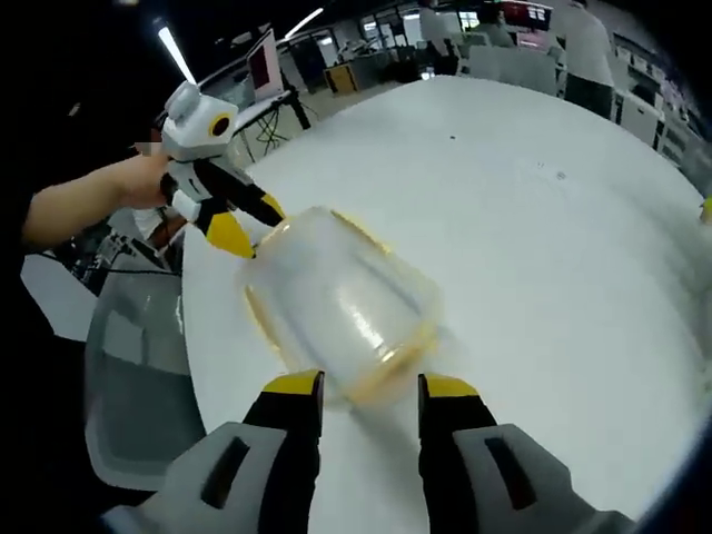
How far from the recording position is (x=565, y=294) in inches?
6.56

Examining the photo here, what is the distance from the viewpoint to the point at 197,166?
18.7cm

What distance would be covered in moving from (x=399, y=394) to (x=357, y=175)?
334 millimetres

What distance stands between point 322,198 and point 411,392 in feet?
1.01

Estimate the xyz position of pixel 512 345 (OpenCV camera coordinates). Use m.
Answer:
(0.125, 0.063, 0.165)

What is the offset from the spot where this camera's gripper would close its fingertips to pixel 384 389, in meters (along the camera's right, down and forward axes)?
(0.006, 0.044, 0.053)

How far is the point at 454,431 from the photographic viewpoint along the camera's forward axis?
6.5 cm

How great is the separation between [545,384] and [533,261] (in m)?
0.12

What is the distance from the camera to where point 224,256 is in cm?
37.4

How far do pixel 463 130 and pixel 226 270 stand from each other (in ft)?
1.67

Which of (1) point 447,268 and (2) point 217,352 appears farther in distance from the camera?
(2) point 217,352

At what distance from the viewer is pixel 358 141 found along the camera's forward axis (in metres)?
0.46

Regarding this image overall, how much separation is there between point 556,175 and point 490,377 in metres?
0.32

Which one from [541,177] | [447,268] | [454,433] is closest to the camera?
[454,433]

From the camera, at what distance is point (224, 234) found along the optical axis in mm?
170

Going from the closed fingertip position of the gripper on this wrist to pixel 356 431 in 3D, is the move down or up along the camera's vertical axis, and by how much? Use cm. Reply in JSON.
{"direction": "down", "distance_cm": 7.9}

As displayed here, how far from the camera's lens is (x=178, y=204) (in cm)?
15.7

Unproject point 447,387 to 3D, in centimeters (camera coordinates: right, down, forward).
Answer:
(3.8, 5.3, 9.3)

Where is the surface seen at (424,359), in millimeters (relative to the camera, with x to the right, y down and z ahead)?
(51, 75, 185)

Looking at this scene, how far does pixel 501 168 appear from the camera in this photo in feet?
0.94

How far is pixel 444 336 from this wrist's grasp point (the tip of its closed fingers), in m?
0.09

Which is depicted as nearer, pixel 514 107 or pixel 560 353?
pixel 560 353

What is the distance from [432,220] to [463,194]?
6.4 centimetres

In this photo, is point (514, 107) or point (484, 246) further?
point (514, 107)

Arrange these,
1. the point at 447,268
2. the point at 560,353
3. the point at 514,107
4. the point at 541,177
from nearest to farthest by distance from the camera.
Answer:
the point at 560,353 < the point at 447,268 < the point at 541,177 < the point at 514,107

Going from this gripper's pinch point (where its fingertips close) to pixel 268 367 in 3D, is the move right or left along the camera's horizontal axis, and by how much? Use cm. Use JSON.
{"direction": "left", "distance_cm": 11.4}

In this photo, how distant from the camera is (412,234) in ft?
0.87
